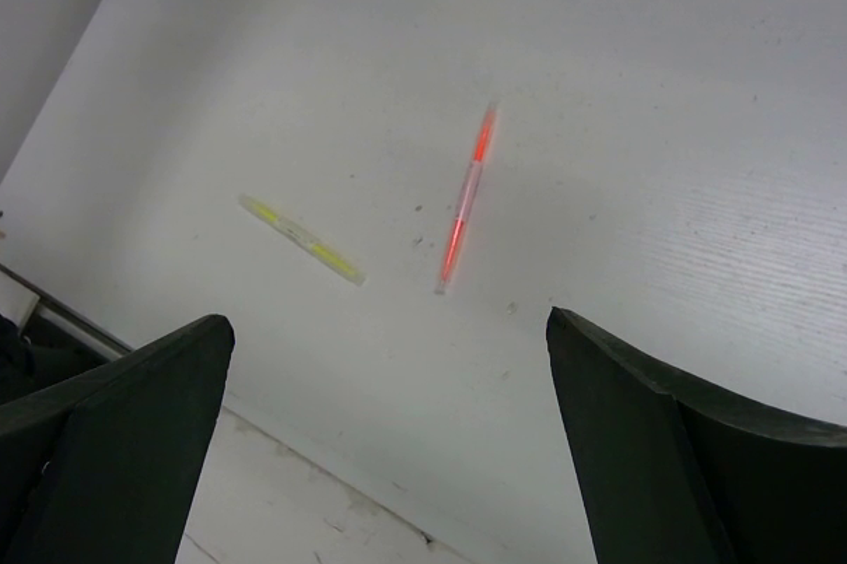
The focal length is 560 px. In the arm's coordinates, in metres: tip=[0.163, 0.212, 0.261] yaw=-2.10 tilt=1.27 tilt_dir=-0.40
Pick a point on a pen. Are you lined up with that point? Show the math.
Pen: at (471, 182)
Spot straight below the gripper: (540, 405)
Offset right in the picture ~ -0.036 m
Offset up in the picture ~ 0.164 m
Picture right, in the arm's axes = (cos(yaw), sin(yaw)) = (cos(-2.10), sin(-2.10)) = (-0.505, -0.863)
Picture up, in the arm's axes = (-sin(yaw), cos(yaw)) = (0.863, -0.505)
Move = offset right * picture right + offset up * picture up = -0.036 * (-0.505, -0.863) + 0.164 * (0.863, -0.505) = (0.160, -0.052) m
New position = tip + move = (0.163, 0.212) + (0.160, -0.052) = (0.323, 0.160) m
Length of the move = sqrt(0.160**2 + (-0.052)**2) = 0.168 m
Lined up (within 0.02 m)? 0.168 >= 0.02, so no
